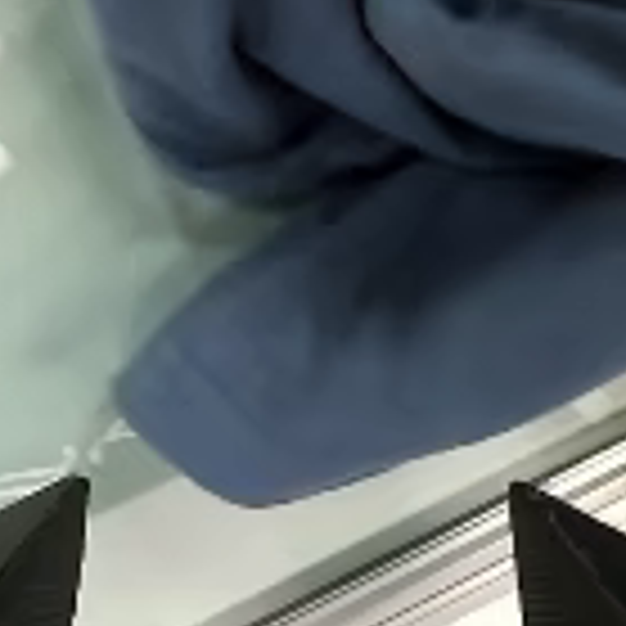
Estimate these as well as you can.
farther from viewpoint the point at (6,276) vs the point at (272,574) ... point at (272,574)
distance camera to the point at (349,78) (centimetres) ... 26
the point at (497,556) distance from lens (centimetres) ... 33
